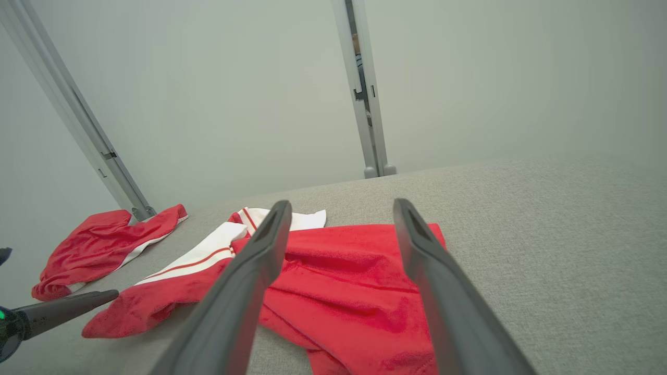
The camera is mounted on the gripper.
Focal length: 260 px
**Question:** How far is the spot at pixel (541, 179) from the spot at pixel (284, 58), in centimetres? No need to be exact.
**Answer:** about 73 cm

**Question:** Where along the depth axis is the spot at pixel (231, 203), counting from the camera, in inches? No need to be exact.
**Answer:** about 23 in

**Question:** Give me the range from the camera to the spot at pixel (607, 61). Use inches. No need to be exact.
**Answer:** about 25 in

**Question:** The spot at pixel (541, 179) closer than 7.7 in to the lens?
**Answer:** no

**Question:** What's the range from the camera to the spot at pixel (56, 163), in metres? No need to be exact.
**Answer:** about 0.79 m

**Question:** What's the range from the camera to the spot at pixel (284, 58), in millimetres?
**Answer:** about 790 mm

